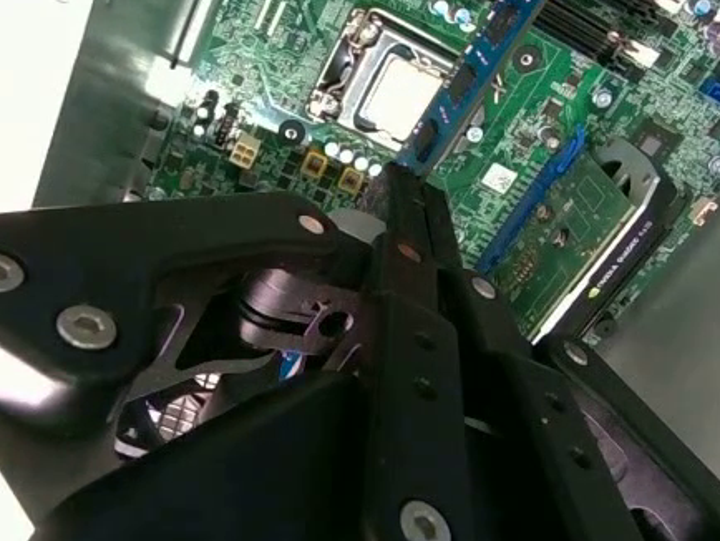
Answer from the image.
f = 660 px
Can you tell how far the surface at 503,58 is from the camera in millimeters? Digits only.
167
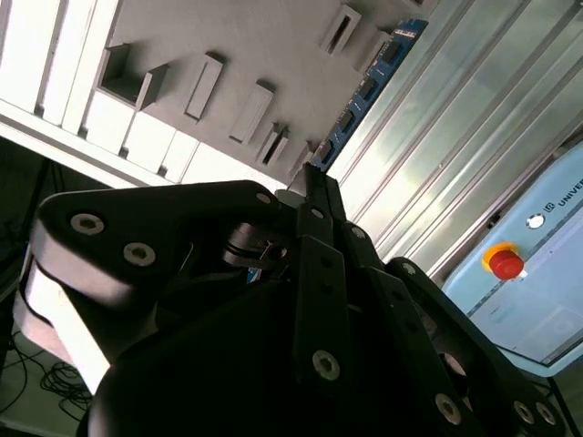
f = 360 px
Can you tell how far the surface at 194,49 is from the camera in millimeters? Digits only.
297
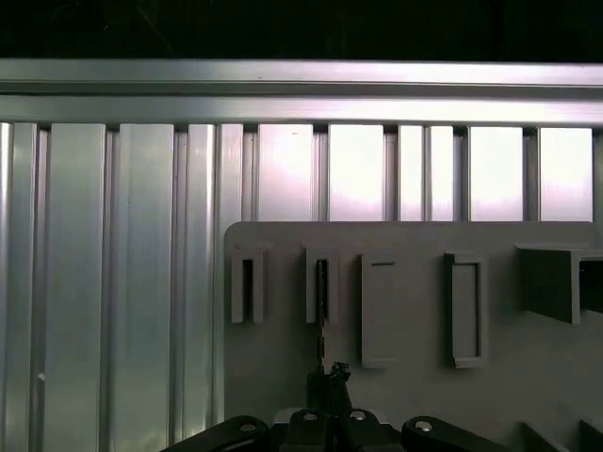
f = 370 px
Can you tell how far the surface at 364,402 is from the camera in millimeters? Digits only.
201
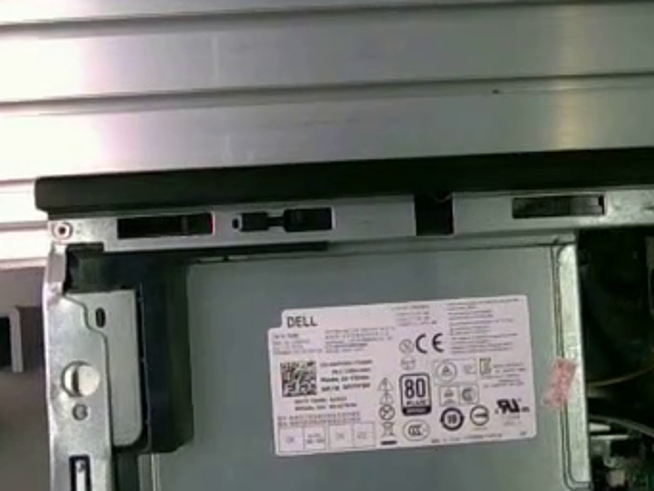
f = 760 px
Can you tell how far the surface at 146,6 is from the camera in millimeters? Digits only.
390
